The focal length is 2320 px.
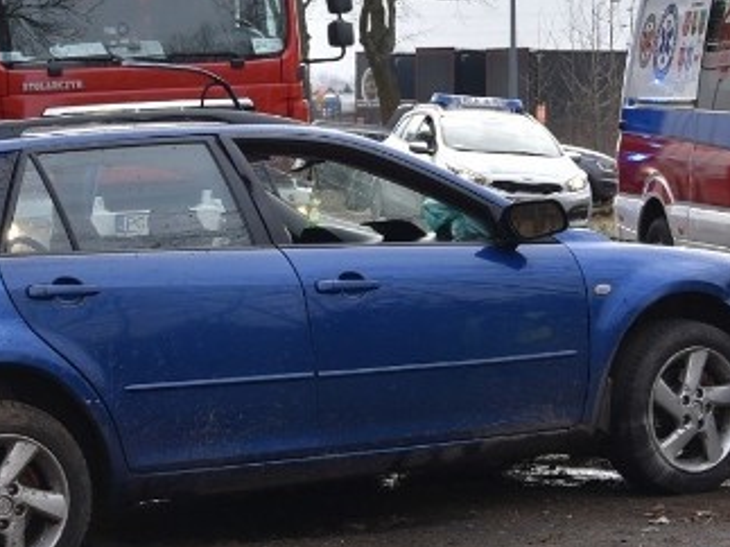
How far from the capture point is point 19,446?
285 inches

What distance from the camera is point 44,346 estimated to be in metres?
7.32

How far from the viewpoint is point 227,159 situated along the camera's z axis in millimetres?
8022

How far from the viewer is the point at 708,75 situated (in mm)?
15743

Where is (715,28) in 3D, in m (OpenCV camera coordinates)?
(2.38, -1.66, 15.68)

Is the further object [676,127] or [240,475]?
[676,127]

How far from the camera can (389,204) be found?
831cm

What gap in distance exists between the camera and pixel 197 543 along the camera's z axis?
801 centimetres

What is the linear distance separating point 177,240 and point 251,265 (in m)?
0.26

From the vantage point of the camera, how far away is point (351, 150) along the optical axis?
832cm

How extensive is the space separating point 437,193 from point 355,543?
1.31m

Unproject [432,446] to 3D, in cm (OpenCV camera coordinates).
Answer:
(24, 60, 810)

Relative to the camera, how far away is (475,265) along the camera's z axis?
27.0 feet

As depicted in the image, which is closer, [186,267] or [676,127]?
[186,267]

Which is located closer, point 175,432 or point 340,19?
point 175,432

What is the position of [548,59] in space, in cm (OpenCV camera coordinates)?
(517, -602, 6525)

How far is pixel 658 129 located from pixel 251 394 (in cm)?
949

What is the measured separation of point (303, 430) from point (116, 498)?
2.23ft

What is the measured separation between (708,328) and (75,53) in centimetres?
838

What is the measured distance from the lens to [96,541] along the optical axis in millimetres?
8088

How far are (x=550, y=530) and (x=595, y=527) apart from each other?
0.16 meters
